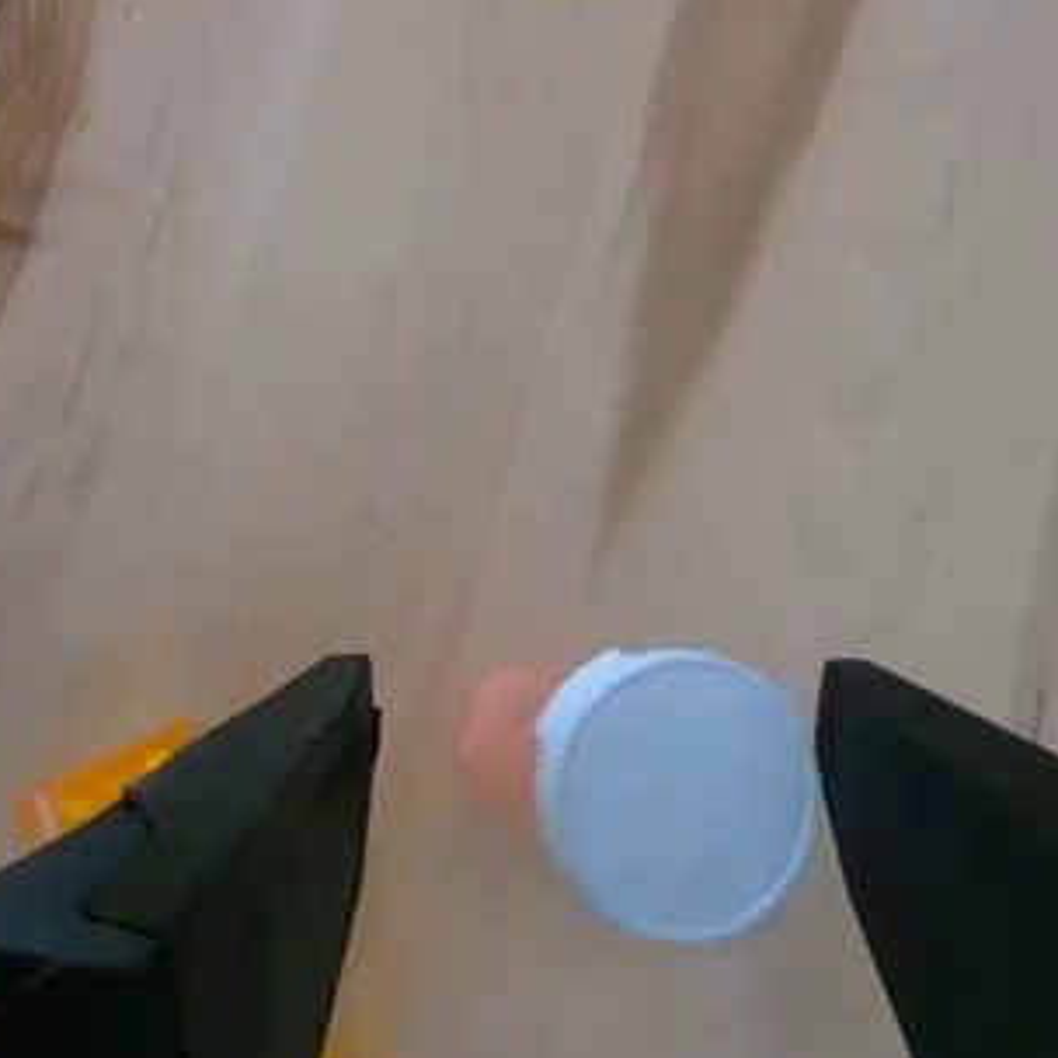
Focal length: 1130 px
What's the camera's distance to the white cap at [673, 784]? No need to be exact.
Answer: Looks like 4 inches.
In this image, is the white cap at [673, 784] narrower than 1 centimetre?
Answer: no
